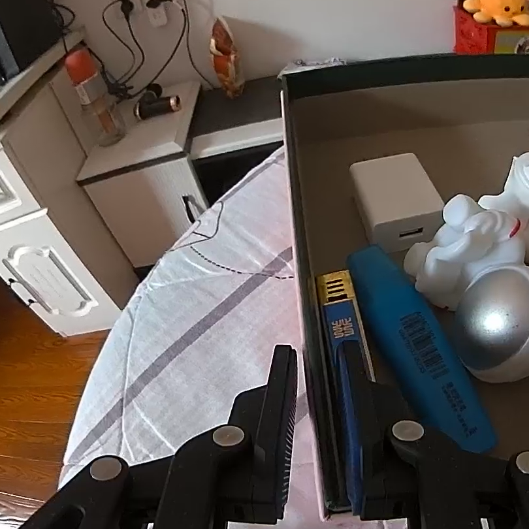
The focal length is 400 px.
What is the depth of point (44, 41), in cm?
75.4
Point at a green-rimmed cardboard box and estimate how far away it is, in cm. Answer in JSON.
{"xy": [452, 85], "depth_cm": 24.2}
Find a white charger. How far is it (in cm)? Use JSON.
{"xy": [396, 202], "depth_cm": 18.8}
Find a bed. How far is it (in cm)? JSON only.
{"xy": [191, 313], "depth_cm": 19.0}
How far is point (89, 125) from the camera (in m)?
0.876
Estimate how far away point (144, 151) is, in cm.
86.6
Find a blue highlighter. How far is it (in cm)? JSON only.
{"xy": [419, 346], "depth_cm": 14.3}
